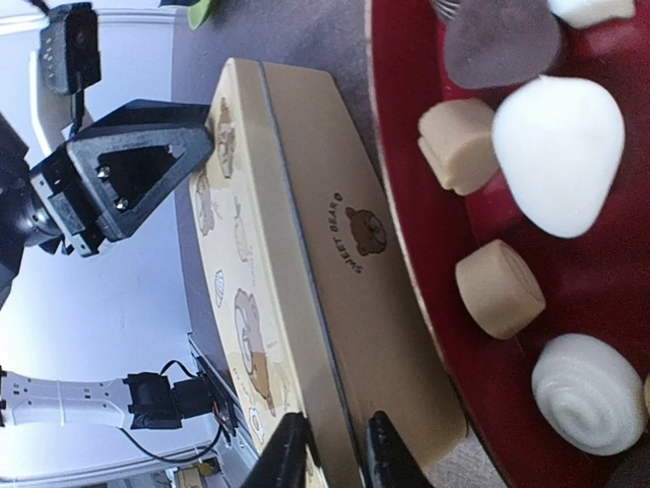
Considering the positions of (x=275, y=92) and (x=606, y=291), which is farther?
(x=275, y=92)

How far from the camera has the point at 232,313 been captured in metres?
0.15

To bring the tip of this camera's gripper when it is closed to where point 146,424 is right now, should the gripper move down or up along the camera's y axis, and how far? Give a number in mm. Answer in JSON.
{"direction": "down", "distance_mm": 211}

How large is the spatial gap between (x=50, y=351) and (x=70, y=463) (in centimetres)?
27.2

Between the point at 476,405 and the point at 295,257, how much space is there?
70 millimetres

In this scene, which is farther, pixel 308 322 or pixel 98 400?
pixel 98 400

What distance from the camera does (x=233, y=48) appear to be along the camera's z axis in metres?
0.28

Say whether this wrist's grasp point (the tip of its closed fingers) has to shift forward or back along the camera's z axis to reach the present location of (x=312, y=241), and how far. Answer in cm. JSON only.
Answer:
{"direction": "forward", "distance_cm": 2.0}

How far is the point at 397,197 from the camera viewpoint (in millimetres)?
98

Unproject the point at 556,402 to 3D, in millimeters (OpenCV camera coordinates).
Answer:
(58, 41, 69)

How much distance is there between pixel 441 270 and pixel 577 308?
0.135 ft

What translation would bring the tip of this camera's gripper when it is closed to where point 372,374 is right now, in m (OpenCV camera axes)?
(0.011, -0.013, 0.009)

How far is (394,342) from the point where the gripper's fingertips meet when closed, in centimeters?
3.4

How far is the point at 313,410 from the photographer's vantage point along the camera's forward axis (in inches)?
3.50

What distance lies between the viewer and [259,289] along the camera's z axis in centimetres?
11.3

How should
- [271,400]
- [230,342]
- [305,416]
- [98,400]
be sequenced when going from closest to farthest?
1. [305,416]
2. [271,400]
3. [230,342]
4. [98,400]

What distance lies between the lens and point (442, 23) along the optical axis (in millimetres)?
96

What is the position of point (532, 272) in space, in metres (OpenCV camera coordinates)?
(0.058, 0.009, 0.086)

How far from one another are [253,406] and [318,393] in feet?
0.22

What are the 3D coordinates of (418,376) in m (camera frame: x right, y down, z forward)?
(0.030, 0.046, 0.108)

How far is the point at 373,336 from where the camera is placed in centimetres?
10.8

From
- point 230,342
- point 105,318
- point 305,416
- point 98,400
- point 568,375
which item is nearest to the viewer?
point 568,375

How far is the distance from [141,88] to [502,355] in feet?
2.60

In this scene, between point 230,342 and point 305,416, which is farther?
point 230,342

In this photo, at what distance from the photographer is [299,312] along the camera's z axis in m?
0.10

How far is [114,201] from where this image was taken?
0.543 feet

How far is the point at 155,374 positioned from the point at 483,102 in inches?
21.57
